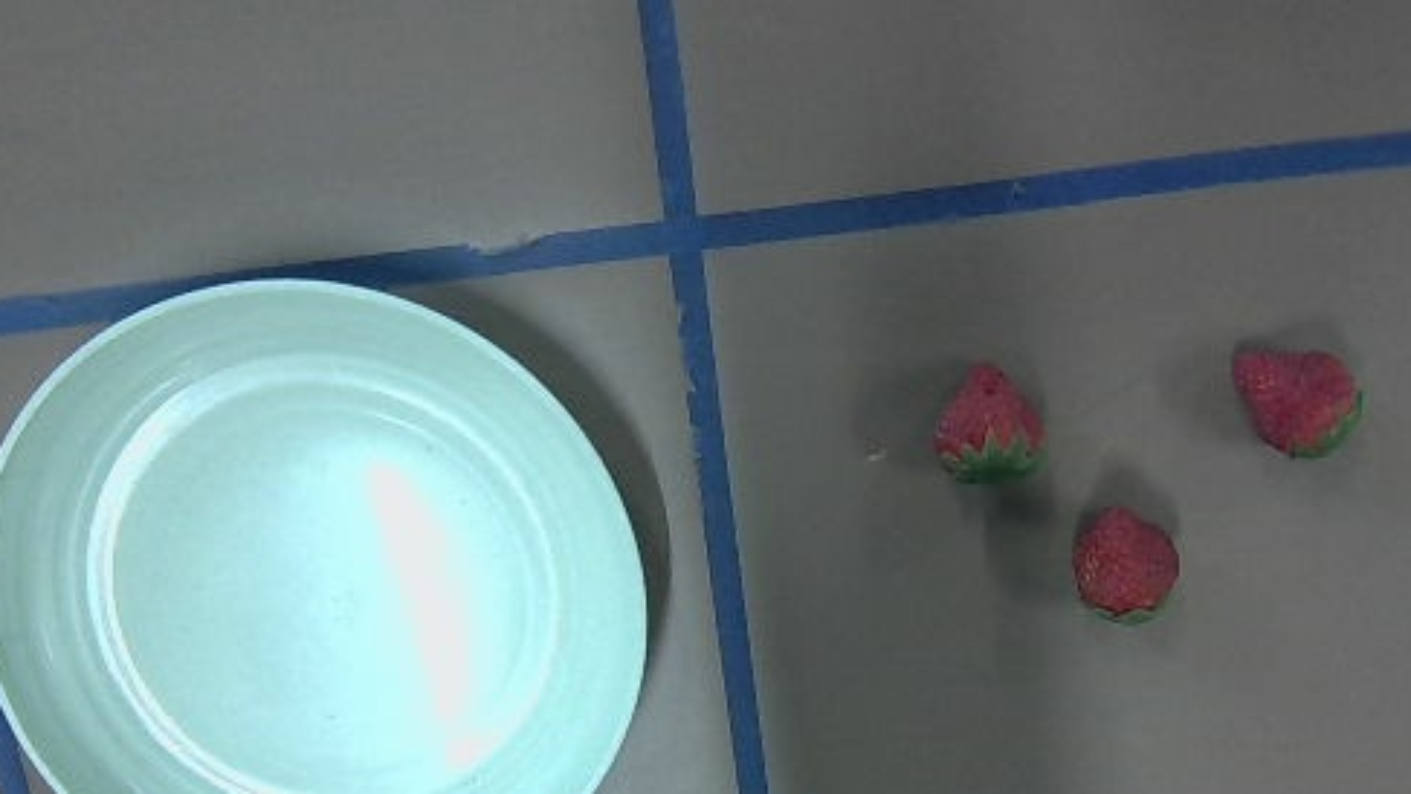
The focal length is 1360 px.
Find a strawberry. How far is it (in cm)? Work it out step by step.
Pixel: (1302, 398)
Edges: (1247, 404), (1360, 404)
Size in the image = 1360 − 1247 = 113 px
Real size ≈ 3.2 cm
Depth = focal length × real size / size in the image = 1360 × 3.2 / 113 = 38.5 cm
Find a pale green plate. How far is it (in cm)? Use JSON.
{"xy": [311, 601], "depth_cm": 42.1}
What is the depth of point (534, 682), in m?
0.43
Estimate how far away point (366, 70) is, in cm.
38.6
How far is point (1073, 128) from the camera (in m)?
0.40
